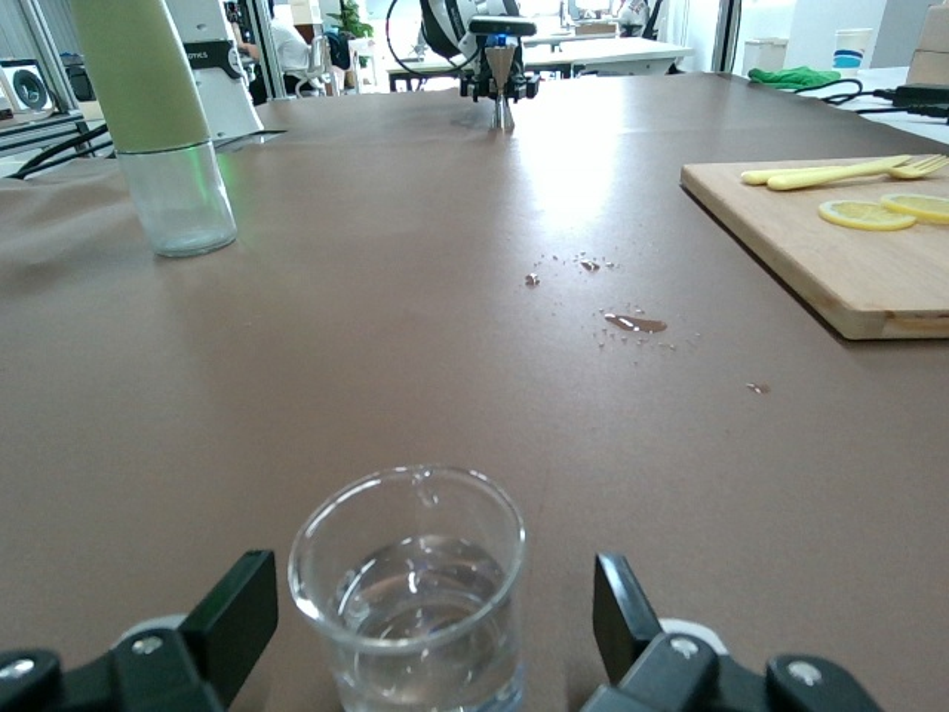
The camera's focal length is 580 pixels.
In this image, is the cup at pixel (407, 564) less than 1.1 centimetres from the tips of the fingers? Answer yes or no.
No.
